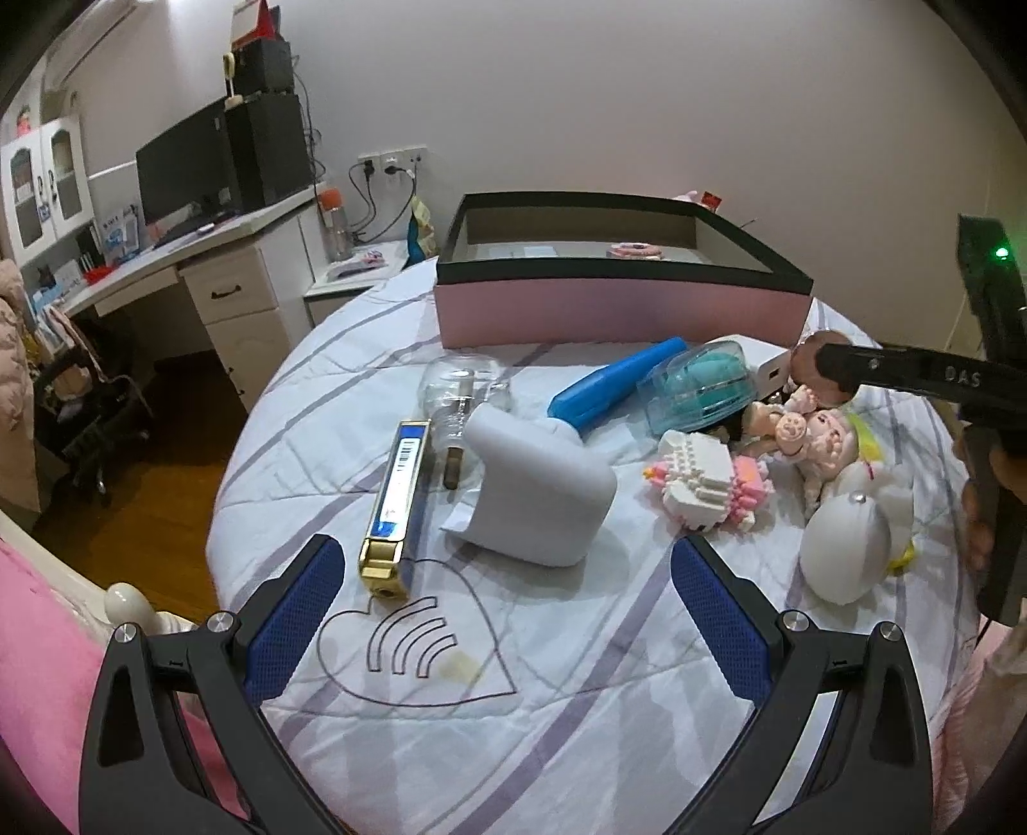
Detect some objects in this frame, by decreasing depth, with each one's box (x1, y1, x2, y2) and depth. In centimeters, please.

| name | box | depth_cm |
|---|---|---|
| black speaker | [223, 93, 313, 213] | 78.5 |
| pink and black box | [435, 192, 813, 348] | 22.3 |
| clear glass bulb | [419, 353, 512, 489] | 21.9 |
| clear teal plastic container | [637, 341, 757, 437] | 16.9 |
| white and pink block toy | [644, 430, 773, 531] | 14.1 |
| baby doll figurine | [739, 385, 859, 519] | 13.9 |
| white curved plastic object | [443, 403, 617, 567] | 12.5 |

